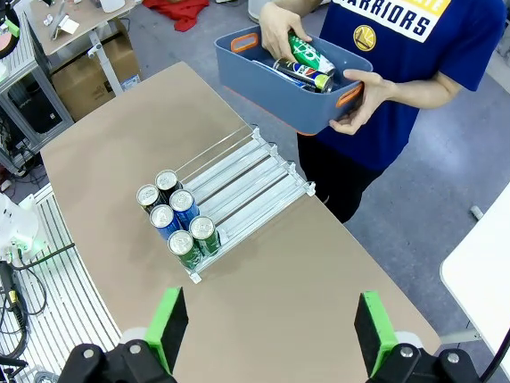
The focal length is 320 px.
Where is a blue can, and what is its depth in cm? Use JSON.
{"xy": [182, 202], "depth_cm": 66.0}
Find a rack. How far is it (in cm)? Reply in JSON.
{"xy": [242, 187], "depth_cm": 82.8}
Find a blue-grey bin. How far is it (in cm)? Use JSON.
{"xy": [307, 111], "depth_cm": 54.9}
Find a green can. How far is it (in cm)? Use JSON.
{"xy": [307, 54], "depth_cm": 60.4}
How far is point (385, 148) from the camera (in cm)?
82.9
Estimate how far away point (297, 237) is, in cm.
77.8
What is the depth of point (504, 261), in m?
0.764
